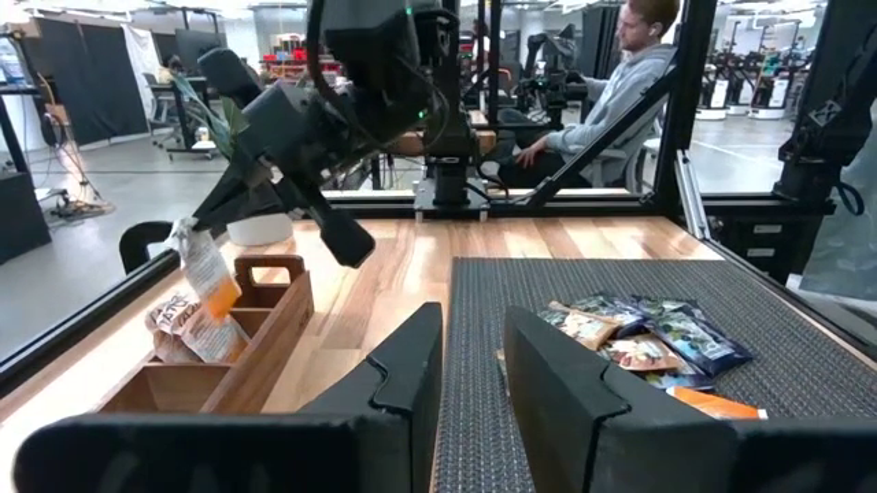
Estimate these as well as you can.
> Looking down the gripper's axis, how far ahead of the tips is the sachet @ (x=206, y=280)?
~8.2 in
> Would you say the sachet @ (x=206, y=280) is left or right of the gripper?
left
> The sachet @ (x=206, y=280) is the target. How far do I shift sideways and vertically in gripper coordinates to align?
7.4 in to the left; 3.1 in down
